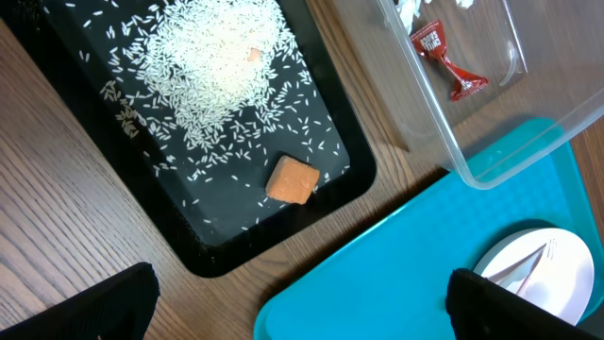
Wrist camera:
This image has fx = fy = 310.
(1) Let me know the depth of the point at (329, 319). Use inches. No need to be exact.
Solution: 13 in
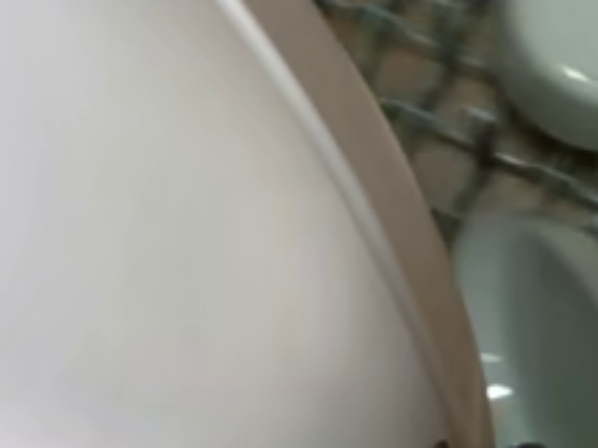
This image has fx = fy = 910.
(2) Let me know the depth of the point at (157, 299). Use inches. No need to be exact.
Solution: 5 in
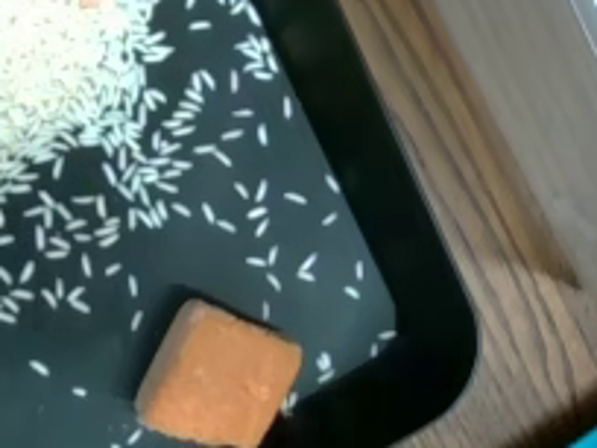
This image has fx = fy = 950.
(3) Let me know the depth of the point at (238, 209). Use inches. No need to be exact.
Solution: 11 in
